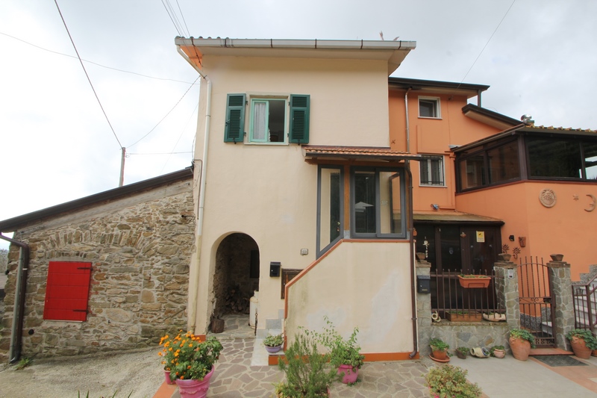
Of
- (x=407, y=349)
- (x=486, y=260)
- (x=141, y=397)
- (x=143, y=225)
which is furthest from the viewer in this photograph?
(x=486, y=260)

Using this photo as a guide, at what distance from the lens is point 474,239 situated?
7902 millimetres

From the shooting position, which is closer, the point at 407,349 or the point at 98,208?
the point at 407,349

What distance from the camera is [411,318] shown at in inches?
213

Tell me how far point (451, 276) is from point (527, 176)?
4.09 meters

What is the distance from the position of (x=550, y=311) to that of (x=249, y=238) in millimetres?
8398

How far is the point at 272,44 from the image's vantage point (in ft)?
21.6

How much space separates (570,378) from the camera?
4.63 metres

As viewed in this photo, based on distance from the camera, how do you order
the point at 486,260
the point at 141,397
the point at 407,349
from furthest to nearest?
the point at 486,260, the point at 407,349, the point at 141,397

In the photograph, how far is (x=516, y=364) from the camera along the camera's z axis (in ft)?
17.0

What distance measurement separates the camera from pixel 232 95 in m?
6.96

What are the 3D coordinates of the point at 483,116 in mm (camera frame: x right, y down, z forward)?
(7213, -3193, 9773)

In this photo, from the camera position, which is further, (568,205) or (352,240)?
(568,205)

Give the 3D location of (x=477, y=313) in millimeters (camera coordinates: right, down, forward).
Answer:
(4123, 2651, 5797)

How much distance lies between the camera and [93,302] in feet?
20.3

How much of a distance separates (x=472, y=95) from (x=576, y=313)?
308 inches

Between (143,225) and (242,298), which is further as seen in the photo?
(242,298)

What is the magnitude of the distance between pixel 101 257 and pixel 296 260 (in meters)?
4.90

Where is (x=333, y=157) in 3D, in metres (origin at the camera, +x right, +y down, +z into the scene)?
(0.77, -0.93, 5.59)

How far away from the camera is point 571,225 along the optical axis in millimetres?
7121

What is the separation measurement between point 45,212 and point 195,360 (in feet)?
18.4

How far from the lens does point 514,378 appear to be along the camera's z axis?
15.2 feet

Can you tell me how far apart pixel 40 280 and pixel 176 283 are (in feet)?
10.9
